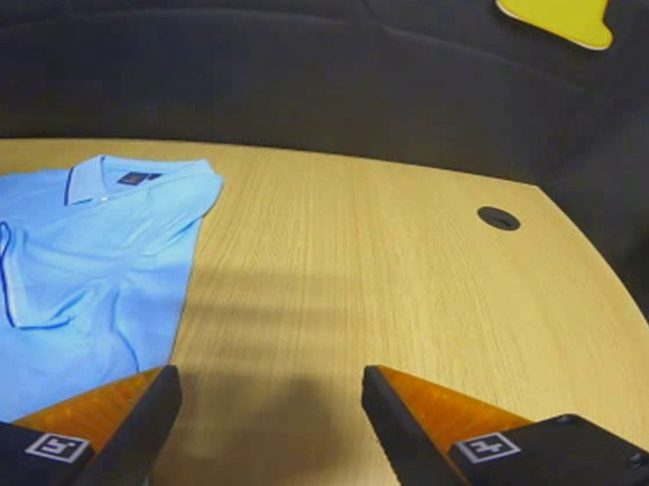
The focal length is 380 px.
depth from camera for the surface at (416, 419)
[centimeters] Approx. 10.4 cm.
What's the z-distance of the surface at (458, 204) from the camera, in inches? Approx. 18.6 in.
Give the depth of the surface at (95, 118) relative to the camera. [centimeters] Approx. 44.7 cm.
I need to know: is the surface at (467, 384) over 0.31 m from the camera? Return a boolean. False
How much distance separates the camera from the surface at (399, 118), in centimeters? Approx. 47.9 cm.
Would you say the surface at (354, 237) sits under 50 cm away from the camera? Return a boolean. True
